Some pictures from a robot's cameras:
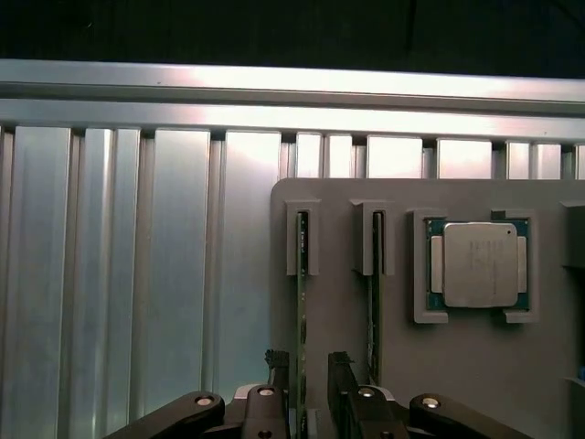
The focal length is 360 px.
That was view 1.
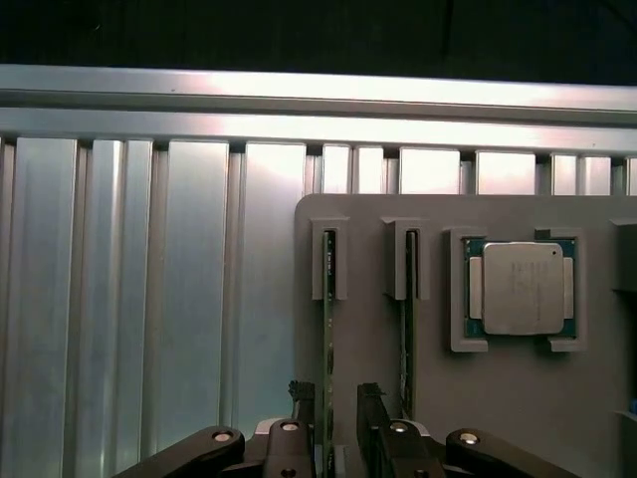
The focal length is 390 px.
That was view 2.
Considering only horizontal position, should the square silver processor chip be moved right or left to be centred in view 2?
Left.
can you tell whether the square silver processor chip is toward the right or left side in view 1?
Right.
